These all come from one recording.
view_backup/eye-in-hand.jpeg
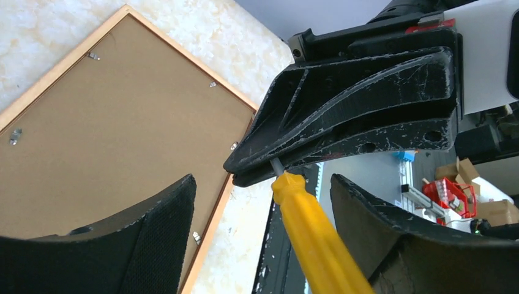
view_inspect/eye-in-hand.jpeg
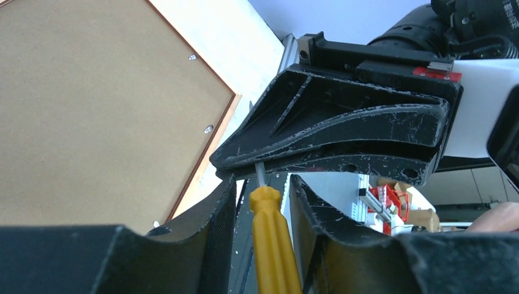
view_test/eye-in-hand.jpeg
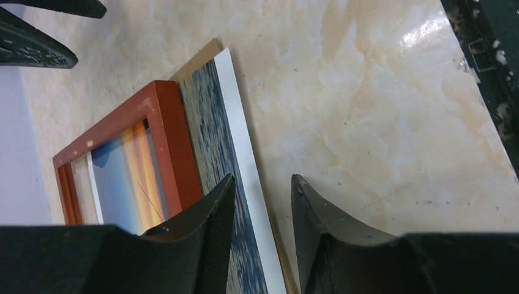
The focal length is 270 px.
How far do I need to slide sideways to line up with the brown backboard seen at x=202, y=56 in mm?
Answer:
45 left
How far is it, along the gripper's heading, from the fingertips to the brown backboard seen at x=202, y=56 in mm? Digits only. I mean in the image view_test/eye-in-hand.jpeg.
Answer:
94
